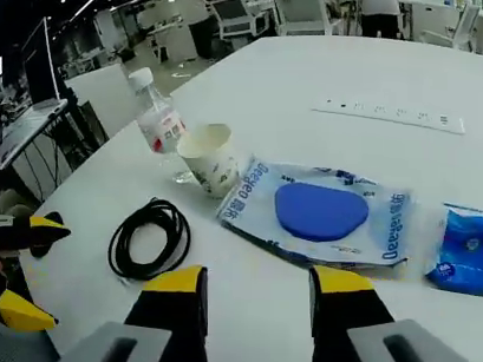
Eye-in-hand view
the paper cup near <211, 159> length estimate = 0.089 m
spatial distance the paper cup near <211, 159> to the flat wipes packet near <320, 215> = 0.135 m
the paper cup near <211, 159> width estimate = 0.058 m
